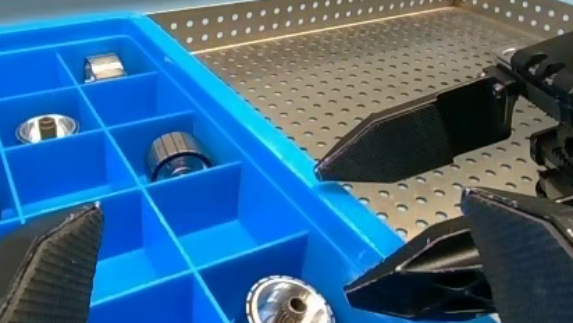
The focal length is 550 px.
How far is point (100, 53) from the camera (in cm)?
36.6
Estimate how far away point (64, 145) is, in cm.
27.5
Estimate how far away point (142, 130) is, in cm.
29.2
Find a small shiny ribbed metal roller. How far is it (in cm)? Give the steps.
Location: (175, 155)
Endpoints: (147, 161), (201, 147)
Size in pixels = sqrt((201 - 147)^2 + (161 - 147)^2) = 56 px
True size ≈ 2.8 cm
Depth = focal length * true size / size in pixels = 550 * 2.8 / 56 = 27.5 cm
